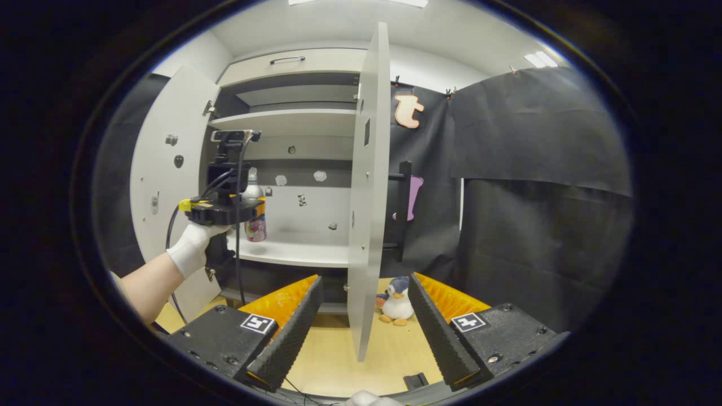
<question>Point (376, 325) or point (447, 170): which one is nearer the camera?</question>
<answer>point (376, 325)</answer>
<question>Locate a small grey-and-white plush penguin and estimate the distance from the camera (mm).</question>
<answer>(396, 307), 577 mm</answer>
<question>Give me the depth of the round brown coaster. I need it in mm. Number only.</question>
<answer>not in this picture</answer>
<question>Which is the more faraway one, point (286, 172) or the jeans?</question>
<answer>not in this picture</answer>
